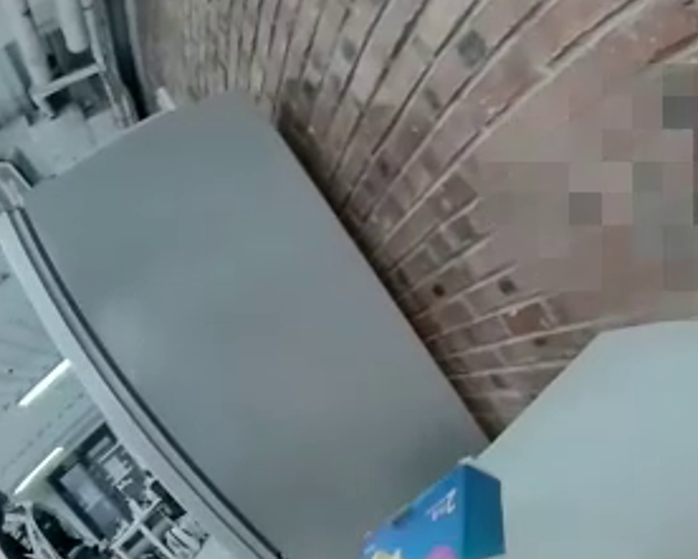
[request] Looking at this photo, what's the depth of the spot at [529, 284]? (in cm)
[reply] approximately 54 cm
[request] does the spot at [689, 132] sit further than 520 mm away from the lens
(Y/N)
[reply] N
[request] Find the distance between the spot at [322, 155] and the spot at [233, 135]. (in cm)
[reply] approximately 19 cm
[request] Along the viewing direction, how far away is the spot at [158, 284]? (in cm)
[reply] approximately 69 cm
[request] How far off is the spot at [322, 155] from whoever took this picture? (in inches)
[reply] approximately 35 in
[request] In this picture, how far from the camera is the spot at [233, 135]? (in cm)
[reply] approximately 81 cm
